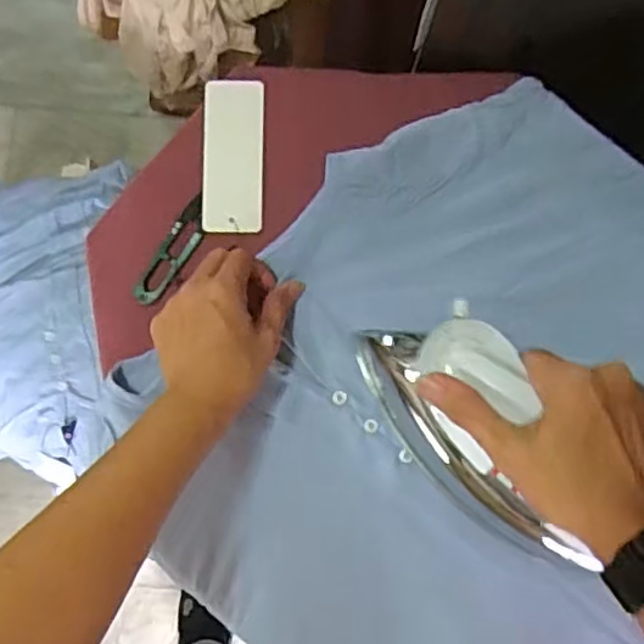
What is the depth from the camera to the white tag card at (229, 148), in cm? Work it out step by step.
Edge pixels: (234, 80), (232, 234)
Physical size across the view ≈ 11.9 cm
Size in the image = sqrt((234 - 232)^2 + (234 - 80)^2) = 154 px
Focal length ≈ 720 px
Distance from the camera = focal length * physical size / size in the image = 720 * 11.9 / 154 = 55.6 cm
